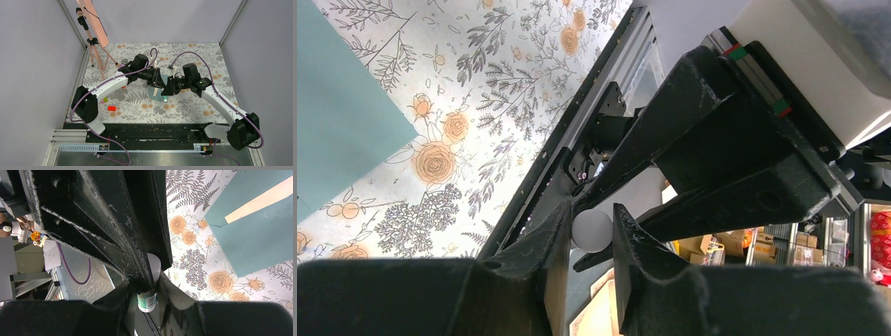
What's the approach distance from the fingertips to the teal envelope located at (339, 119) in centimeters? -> 9.2cm
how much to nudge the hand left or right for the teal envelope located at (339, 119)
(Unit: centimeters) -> Left by 19.0cm
